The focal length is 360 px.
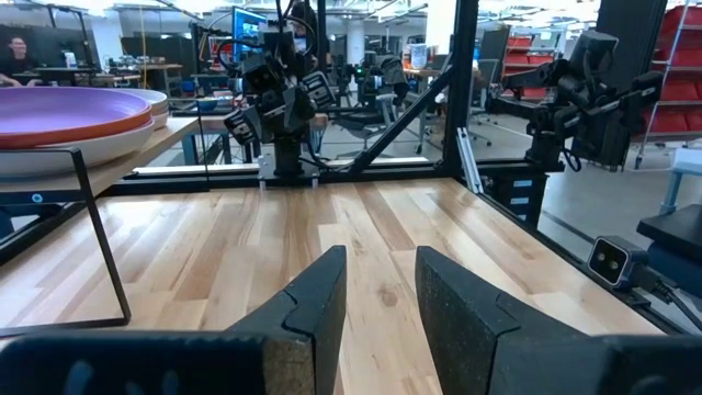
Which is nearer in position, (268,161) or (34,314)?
(34,314)

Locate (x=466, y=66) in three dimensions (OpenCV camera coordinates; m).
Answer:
(0.235, -0.279, 0.734)

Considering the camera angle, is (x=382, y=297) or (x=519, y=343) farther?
(x=382, y=297)

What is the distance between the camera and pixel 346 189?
0.73 meters

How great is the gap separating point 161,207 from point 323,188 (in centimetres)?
30.2

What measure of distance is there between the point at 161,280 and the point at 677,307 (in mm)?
561

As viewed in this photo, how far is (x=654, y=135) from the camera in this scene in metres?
3.67

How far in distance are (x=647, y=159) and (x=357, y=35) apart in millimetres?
3332

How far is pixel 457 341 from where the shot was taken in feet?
0.25

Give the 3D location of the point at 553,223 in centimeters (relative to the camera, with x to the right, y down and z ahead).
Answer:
(128.8, 14.5, 227.2)

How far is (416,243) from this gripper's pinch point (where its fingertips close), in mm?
415

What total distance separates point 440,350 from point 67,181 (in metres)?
0.33

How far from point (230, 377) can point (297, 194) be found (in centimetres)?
67.1

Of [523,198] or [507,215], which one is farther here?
[523,198]

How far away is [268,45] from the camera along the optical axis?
1.933ft

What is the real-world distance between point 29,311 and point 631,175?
404.1cm

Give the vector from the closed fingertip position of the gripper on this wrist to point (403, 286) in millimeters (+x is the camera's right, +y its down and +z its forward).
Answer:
(48, 82, 306)

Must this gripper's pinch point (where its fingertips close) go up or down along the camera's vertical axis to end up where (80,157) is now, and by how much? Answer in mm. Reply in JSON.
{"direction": "up", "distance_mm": 54}

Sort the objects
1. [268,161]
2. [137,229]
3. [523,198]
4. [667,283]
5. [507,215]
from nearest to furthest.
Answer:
[667,283] < [137,229] < [507,215] < [268,161] < [523,198]

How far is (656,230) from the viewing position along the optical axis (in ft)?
2.42

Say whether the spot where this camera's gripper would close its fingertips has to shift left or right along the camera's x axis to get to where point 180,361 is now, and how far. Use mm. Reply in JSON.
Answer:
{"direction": "left", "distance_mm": 27}

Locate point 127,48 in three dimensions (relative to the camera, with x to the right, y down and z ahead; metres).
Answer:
(-2.288, -1.541, 3.565)

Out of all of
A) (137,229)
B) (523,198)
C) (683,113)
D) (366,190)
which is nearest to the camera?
(137,229)

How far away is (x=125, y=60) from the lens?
3465mm

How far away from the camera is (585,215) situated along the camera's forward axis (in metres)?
2.38

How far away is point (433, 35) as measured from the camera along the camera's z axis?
168.58 inches

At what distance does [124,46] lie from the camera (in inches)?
139.65
